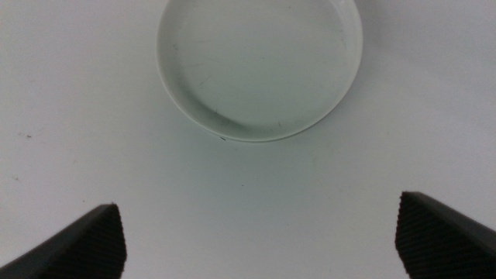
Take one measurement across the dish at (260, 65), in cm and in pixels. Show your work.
True size ≈ 17.9 cm
Opposite edges: (159, 71), (356, 71)
Size in the image = 356 - 159 = 197 px
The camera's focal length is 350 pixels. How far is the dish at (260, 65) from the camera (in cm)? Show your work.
Distance from the camera = focal length * true size / size in the image = 350 * 17.9 / 197 = 31.8 cm
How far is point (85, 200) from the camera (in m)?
0.32
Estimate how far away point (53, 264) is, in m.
0.08
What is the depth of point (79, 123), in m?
0.33
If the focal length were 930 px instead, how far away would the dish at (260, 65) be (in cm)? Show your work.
Distance from the camera = focal length * true size / size in the image = 930 * 17.9 / 197 = 84.5 cm
